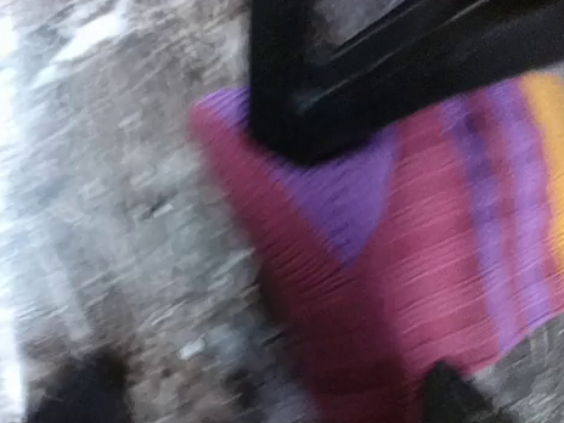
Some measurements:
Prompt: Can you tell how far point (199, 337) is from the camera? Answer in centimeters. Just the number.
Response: 9.6

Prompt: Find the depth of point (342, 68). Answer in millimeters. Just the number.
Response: 78

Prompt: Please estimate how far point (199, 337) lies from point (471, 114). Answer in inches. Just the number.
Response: 3.9

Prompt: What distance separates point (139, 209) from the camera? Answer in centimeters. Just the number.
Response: 9.1

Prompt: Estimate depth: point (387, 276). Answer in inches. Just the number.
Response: 3.9

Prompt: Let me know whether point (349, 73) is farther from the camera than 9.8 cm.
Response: No

